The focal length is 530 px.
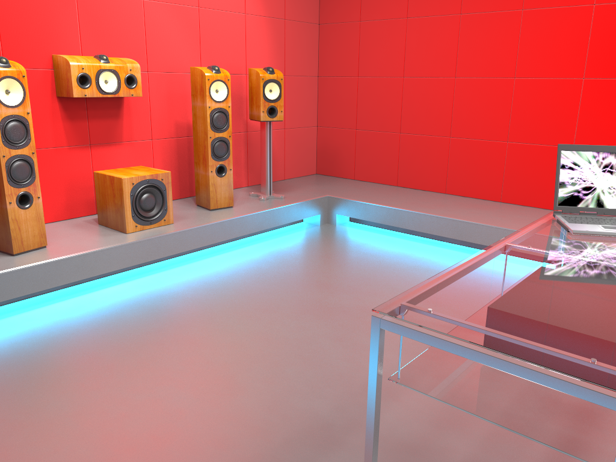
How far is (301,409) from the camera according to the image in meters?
2.02

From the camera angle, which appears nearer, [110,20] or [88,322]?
[88,322]

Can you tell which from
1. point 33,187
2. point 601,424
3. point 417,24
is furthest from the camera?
point 417,24

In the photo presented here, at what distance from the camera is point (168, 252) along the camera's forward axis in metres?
3.44

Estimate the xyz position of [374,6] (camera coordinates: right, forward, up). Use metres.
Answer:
(0.61, 4.87, 2.05)

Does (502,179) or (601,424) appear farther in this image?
(502,179)

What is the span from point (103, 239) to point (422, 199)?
8.48 feet

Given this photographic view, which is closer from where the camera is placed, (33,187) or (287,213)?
(33,187)

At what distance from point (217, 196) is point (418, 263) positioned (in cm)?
156

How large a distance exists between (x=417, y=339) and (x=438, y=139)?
3.80 meters

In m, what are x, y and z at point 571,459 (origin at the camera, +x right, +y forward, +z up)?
(0.87, 1.77, -0.76)

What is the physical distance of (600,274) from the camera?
1490mm

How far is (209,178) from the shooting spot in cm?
395

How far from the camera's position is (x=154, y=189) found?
11.4 feet

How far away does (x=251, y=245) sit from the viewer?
13.2 feet

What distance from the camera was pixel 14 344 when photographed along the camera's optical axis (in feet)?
8.15

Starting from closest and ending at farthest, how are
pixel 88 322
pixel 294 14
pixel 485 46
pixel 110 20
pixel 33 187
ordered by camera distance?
pixel 88 322 < pixel 33 187 < pixel 110 20 < pixel 485 46 < pixel 294 14

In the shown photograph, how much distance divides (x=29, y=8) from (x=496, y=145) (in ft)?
11.5

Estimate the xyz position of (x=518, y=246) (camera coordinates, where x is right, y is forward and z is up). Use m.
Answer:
(0.69, 1.74, -0.05)

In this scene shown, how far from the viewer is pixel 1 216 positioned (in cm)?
290

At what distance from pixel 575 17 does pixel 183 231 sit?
317 centimetres

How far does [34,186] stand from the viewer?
2.97 meters

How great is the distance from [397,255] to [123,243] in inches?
73.5
